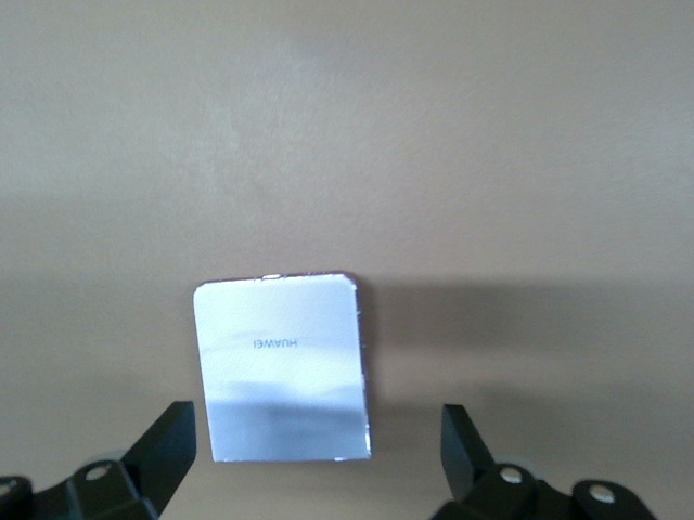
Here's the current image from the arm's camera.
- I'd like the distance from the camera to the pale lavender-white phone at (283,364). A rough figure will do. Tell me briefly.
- Approximately 186 mm.
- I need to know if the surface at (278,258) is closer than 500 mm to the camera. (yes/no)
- yes
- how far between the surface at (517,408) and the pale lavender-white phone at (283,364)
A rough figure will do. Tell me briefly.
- Estimated: 110 mm.
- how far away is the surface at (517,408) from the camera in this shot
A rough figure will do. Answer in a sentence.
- It's 194 mm away.
